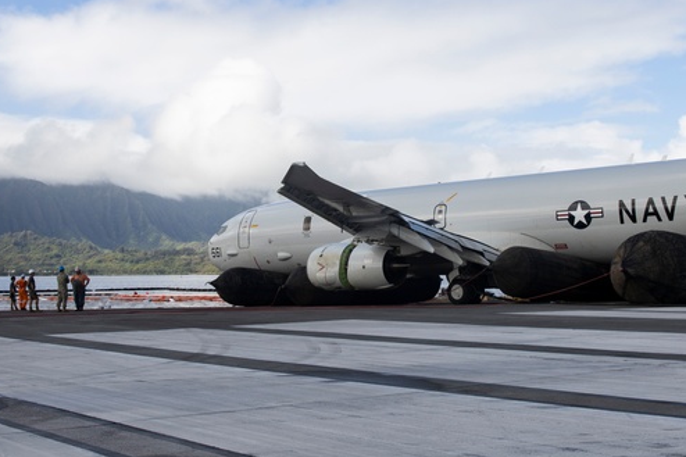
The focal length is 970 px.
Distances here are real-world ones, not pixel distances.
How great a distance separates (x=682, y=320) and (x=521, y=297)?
27.9 ft

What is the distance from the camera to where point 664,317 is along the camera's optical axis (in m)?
15.6

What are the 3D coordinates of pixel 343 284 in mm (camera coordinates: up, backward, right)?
(-1416, -24971, 18)

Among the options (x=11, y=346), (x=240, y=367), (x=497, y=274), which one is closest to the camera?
(x=240, y=367)

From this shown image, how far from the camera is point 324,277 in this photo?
25.5 m

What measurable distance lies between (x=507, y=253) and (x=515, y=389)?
15445 millimetres

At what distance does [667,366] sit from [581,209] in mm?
14487

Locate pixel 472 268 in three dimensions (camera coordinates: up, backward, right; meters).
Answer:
(-1.00, -24.45, 3.27)

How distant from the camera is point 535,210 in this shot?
934 inches

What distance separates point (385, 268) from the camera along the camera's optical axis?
962 inches

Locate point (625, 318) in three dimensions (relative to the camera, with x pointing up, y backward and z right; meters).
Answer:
(-1.43, -15.56, 4.51)

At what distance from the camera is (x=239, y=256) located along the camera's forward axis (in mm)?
30307

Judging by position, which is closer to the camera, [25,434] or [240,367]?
[25,434]

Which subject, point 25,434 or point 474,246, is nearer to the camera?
point 25,434

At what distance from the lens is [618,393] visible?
7087 millimetres

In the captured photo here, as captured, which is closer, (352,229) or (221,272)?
(352,229)

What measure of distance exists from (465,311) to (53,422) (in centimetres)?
1425

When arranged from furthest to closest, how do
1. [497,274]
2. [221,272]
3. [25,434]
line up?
1. [221,272]
2. [497,274]
3. [25,434]

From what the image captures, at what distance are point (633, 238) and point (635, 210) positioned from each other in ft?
3.83

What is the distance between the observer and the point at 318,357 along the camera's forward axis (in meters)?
10.3

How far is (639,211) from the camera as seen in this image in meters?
21.9

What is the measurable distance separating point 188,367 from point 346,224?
15552mm

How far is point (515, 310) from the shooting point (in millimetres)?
19647
